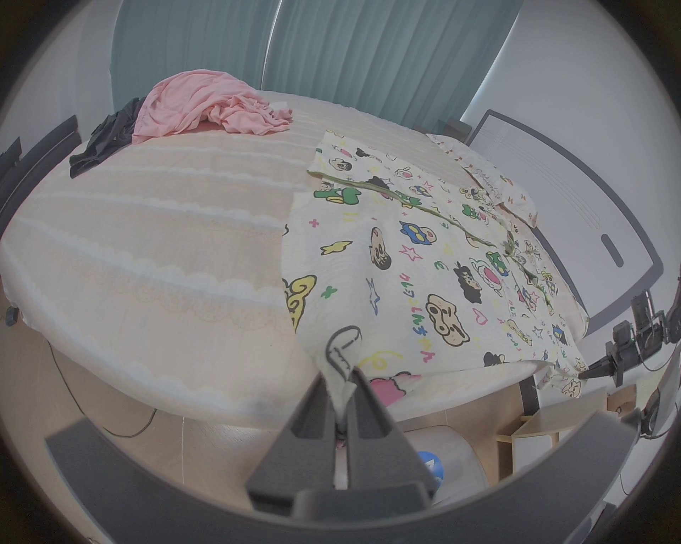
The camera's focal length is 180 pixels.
Query: Pick the farther one: the spot at pixel (341, 120) or the spot at pixel (399, 305). Tell me briefly.
Result: My answer is the spot at pixel (341, 120).
Query: Would you say the spot at pixel (211, 343) or the spot at pixel (335, 159) is farther from the camera? Tell me briefly.
Result: The farther one is the spot at pixel (335, 159).
Query: For this image, is the spot at pixel (294, 218) less than 30 centimeters away from the camera?
Result: yes
Query: Give me the range from the camera to the spot at pixel (391, 326). A rough figure will do. Tell me briefly.
Result: Estimated at 12 centimeters.
Query: Could you work out the distance between the spot at pixel (399, 305) and the spot at pixel (335, 159)? A rough figure will do. Tell me briefly.
Result: It comes to 28 centimeters.
Query: I need to know: is the spot at pixel (211, 411) over 20 centimeters from the camera?
Result: no
